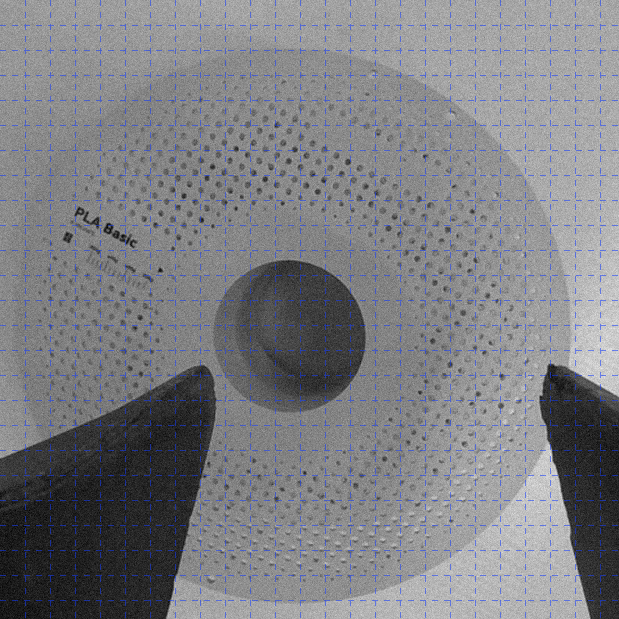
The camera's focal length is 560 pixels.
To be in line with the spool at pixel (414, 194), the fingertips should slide 1.3 cm right.
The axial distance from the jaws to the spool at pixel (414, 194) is 7.1 cm.
